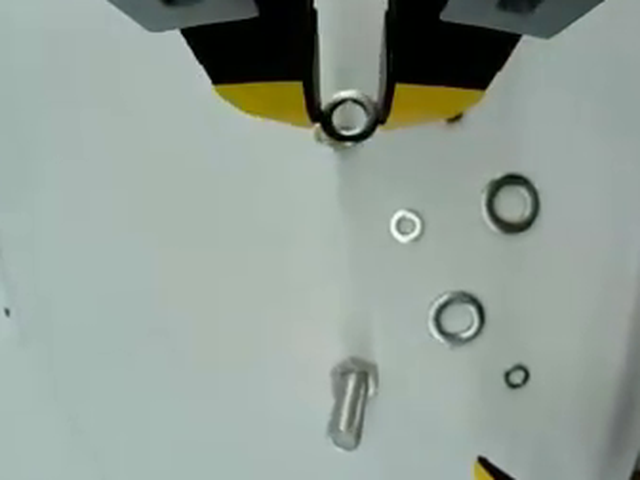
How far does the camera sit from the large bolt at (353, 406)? 21.5 cm
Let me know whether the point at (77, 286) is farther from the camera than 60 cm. No
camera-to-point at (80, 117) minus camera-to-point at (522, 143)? 5.0 cm
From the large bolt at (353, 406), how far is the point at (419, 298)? 7.7 cm
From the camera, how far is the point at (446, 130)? 21.6 cm
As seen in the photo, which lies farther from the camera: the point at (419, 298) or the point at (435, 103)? The point at (419, 298)
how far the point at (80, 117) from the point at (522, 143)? 30.2 cm
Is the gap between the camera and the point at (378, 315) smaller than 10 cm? No
